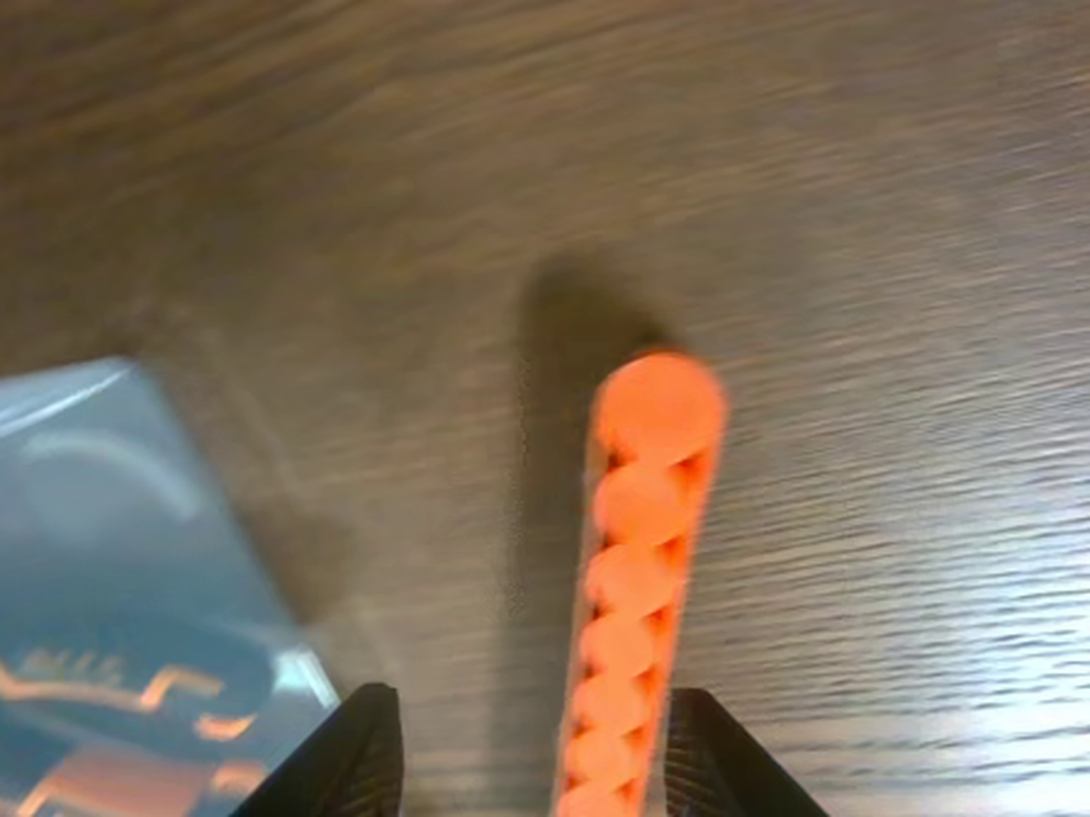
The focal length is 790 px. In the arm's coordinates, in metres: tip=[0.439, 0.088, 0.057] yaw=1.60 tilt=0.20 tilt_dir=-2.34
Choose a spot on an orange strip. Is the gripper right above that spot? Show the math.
Orange strip: pixel (663, 397)
Going straight down, the gripper lands at: (571, 518)
Gap right in the image: about 0.016 m
Gap up in the image: about 0.031 m
Image right, in the arm's axes = (cos(yaw), sin(yaw)) = (cos(1.60), sin(1.60)) = (-0.029, 1.000)
Image up, in the arm's axes = (-sin(yaw), cos(yaw)) = (-1.000, -0.029)
Move = gap right * image right + gap up * image up = 0.016 * (-0.029, 1.000) + 0.031 * (-1.000, -0.029) = (-0.031, 0.015) m
New position = tip + move = (0.439, 0.088) + (-0.031, 0.015) = (0.408, 0.103) m
Length of the move = sqrt((-0.031)^2 + 0.015^2) = 0.034 m
Lined up (within 0.02 m)? 0.034 >= 0.02, so no
